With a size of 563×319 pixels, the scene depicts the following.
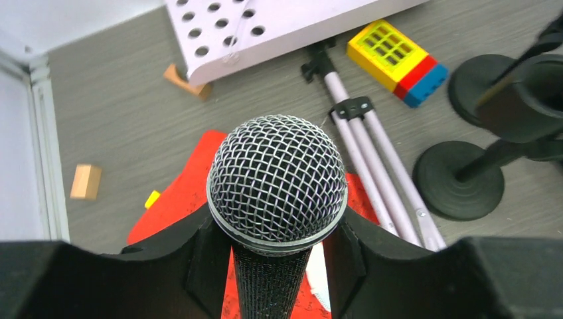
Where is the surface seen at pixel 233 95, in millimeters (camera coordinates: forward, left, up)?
(465, 78, 105)

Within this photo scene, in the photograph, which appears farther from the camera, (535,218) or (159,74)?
(159,74)

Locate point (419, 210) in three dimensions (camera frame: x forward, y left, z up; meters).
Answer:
(0.324, -0.157, -0.057)

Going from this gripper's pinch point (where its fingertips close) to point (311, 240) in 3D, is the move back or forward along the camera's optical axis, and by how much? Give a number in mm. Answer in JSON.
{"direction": "back", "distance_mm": 55}

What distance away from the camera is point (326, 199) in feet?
0.313

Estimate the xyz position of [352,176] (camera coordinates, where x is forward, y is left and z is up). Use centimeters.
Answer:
(40.7, -10.0, -2.3)

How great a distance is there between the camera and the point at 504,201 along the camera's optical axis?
0.378m

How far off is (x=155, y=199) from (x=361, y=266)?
39.8 cm

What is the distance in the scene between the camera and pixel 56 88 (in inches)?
20.15

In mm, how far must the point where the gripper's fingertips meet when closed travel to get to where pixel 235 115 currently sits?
326

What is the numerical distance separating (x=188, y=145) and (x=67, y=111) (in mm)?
239

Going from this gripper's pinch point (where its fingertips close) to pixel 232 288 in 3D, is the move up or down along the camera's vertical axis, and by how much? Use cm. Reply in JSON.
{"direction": "down", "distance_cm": 15.3}

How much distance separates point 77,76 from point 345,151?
49.2 centimetres

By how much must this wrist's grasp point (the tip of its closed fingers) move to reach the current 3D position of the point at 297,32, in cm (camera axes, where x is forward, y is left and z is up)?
(21.4, -2.3, 18.1)

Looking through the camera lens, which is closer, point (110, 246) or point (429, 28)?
point (110, 246)

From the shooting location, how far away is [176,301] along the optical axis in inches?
2.59

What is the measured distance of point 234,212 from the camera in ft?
0.308

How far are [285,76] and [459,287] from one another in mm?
451

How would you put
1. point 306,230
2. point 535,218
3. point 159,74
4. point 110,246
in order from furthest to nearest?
point 159,74 > point 110,246 > point 535,218 > point 306,230

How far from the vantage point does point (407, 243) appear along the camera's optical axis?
0.257ft

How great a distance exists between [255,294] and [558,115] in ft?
0.647

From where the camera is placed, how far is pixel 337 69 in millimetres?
455

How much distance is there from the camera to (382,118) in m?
0.426

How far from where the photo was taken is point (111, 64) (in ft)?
1.678

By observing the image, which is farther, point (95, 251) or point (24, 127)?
point (24, 127)

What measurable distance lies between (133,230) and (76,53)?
0.368m

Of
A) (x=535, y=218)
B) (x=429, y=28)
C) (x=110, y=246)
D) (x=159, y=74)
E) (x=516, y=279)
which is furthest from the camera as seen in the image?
(x=159, y=74)
